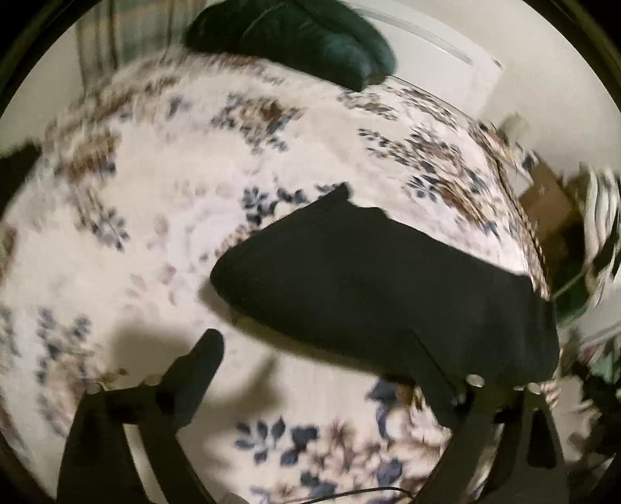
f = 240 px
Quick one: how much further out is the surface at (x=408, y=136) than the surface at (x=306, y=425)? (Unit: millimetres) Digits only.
331

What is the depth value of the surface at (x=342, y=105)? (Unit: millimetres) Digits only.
531

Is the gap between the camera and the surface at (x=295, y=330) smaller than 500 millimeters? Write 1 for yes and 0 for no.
1

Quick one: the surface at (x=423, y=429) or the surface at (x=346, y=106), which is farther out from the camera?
surface at (x=346, y=106)

